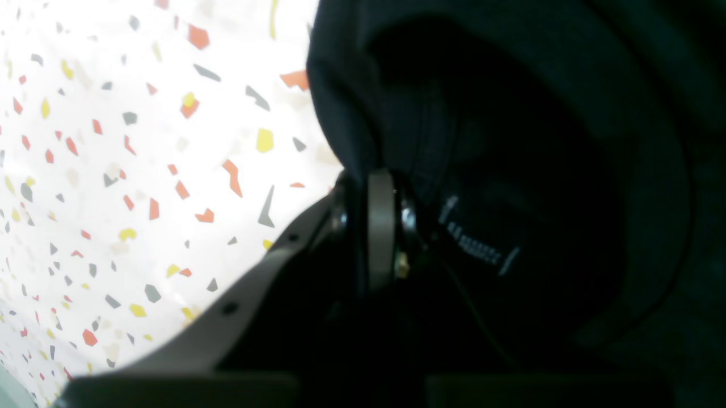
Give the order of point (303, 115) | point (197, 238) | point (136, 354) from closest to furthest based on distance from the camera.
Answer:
point (303, 115), point (197, 238), point (136, 354)

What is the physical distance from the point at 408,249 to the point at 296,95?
85 millimetres

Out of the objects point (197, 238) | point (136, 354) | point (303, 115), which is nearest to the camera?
point (303, 115)

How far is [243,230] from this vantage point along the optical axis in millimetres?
158

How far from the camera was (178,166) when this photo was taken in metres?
0.158

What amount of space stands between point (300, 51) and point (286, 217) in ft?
0.239

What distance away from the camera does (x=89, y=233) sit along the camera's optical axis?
0.193 m

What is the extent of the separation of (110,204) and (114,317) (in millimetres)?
85

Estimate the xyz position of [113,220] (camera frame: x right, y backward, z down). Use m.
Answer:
(-0.154, -0.184, 0.008)

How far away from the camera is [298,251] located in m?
0.079

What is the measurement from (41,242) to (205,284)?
140mm

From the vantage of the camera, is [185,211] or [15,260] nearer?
[185,211]

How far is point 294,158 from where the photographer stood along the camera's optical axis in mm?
139

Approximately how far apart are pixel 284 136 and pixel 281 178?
0.76 inches

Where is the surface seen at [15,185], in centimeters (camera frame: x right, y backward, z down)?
(-23.2, -19.8, -1.5)

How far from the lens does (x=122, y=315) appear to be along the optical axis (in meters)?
0.206

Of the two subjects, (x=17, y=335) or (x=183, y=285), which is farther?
(x=17, y=335)

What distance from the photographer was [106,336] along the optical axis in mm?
218

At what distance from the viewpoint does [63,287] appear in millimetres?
218

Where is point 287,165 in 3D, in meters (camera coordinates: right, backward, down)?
(-0.037, -0.141, -0.019)

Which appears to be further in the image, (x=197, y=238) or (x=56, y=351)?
(x=56, y=351)

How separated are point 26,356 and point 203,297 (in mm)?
234

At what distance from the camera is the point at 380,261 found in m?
0.094
